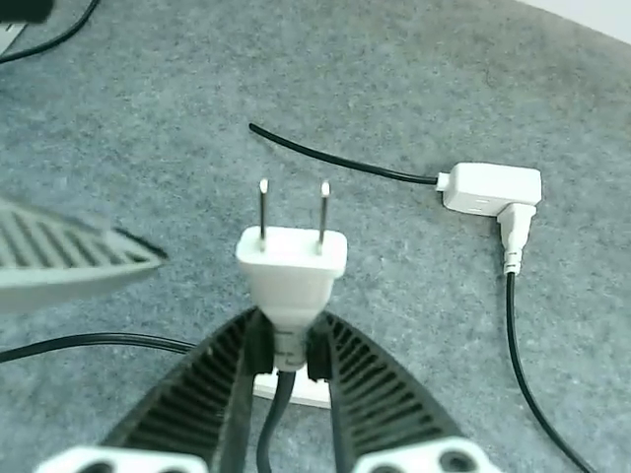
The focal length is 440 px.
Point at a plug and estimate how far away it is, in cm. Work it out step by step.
Pixel: (292, 266)
Edges: (236, 250), (331, 286)
Size in pixels = √((331 - 236)² + (286 - 250)²) = 102 px
Real size ≈ 2.3 cm
Depth = focal length · real size / size in pixels = 440 · 2.3 / 102 = 9.9 cm
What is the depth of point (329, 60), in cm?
32.1
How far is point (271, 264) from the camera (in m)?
0.10
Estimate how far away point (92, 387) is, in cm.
20.9
